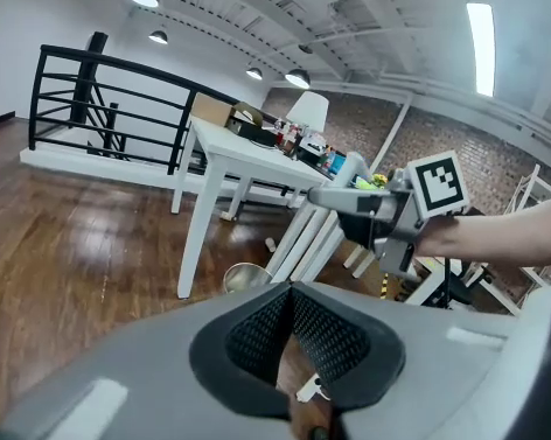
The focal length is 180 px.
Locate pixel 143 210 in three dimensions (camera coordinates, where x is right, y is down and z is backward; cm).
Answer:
(-99.6, -4.8, -116.8)

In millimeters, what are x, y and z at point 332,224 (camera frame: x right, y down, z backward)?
(330, 31, -1001)

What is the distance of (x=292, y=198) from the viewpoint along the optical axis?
7.673 feet

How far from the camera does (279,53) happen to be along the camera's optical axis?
146.73 inches

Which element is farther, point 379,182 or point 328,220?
point 379,182

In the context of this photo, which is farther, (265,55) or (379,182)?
(265,55)

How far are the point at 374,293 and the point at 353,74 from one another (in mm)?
4522

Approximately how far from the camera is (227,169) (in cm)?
53.7

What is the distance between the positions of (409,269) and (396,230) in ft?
0.225

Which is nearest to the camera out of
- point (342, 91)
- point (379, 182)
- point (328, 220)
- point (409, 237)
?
point (409, 237)

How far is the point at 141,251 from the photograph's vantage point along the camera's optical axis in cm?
91.0

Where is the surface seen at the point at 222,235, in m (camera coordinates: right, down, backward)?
(-0.414, 0.122, -1.363)

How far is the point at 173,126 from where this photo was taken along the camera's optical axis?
1.342 metres

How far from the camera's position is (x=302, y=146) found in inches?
46.99

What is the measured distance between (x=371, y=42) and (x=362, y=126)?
1.594 m

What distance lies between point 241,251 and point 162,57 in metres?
5.985

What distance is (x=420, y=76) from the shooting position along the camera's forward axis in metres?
1.740

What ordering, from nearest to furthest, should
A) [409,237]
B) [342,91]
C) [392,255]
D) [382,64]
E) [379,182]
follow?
[409,237], [392,255], [379,182], [382,64], [342,91]

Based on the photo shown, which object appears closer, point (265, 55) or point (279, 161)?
point (279, 161)

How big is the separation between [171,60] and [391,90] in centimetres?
577.4

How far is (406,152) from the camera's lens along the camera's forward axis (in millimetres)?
2361

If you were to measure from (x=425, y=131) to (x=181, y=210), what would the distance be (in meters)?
3.541

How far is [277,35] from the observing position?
9.359 ft
